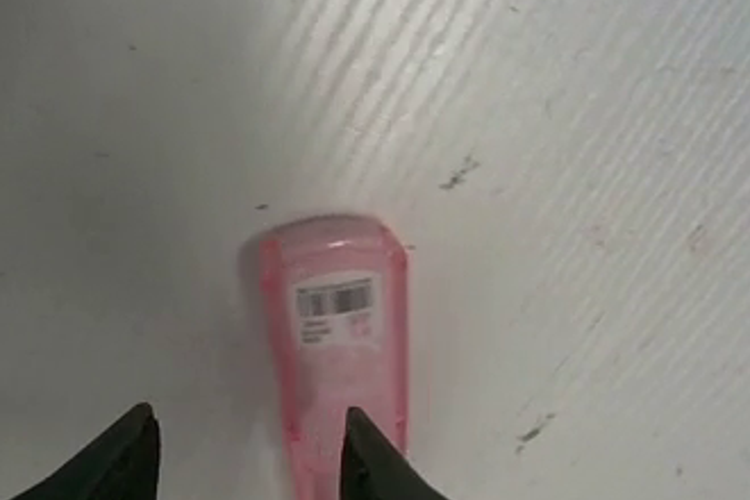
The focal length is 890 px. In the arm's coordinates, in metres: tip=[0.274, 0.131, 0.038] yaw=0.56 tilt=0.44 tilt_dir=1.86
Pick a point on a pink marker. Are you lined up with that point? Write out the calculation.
Pink marker: at (335, 269)
Going straight down, the gripper lands at: (232, 346)
Gap right in the picture ≈ 0.018 m
Gap up in the picture ≈ 0.021 m
Picture right, in the arm's axes = (cos(yaw), sin(yaw)) = (cos(0.56), sin(0.56)) = (0.847, 0.531)
Picture up, in the arm's axes = (-sin(yaw), cos(yaw)) = (-0.531, 0.847)
Move = gap right × picture right + gap up × picture up = 0.018 × (0.847, 0.531) + 0.021 × (-0.531, 0.847) = (0.004, 0.027) m
Goal = tip + move = (0.274, 0.131) + (0.004, 0.027) = (0.278, 0.158) m
Length of the move = √(0.004² + 0.027²) = 0.027 m
Lined up (within 0.02 m)? 0.027 ≥ 0.02, so no
